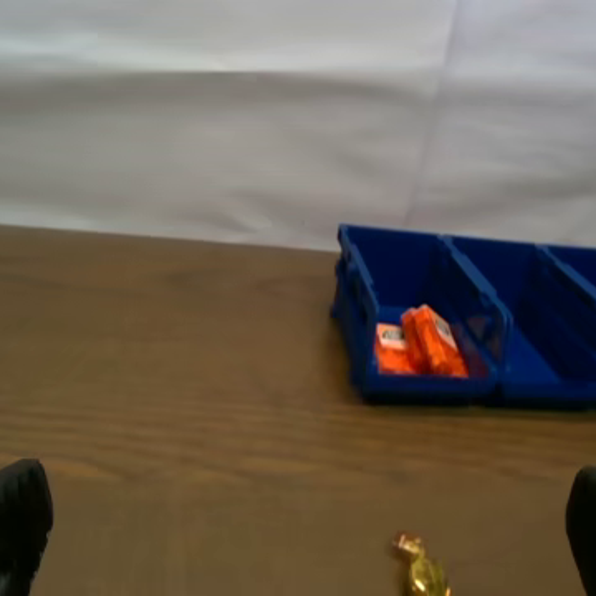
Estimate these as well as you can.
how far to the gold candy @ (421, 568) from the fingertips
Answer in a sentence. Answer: The gold candy @ (421, 568) lies roughly 0.214 meters from the fingertips.
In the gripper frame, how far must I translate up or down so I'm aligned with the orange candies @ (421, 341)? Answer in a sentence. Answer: The TCP, moving up or down in the gripper's frame to center on the orange candies @ (421, 341), needs to go 0.139 meters down.
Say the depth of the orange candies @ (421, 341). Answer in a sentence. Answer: The camera sees the orange candies @ (421, 341) at a depth of 0.412 meters.
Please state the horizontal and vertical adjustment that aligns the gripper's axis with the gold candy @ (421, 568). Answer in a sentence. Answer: To center the gold candy @ (421, 568) on the tool axis, the gripper moves 0.056 meters right and 0.171 meters down.
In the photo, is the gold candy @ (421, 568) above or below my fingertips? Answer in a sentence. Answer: The gold candy @ (421, 568) appears below the fingertips in the photo.
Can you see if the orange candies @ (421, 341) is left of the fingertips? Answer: No
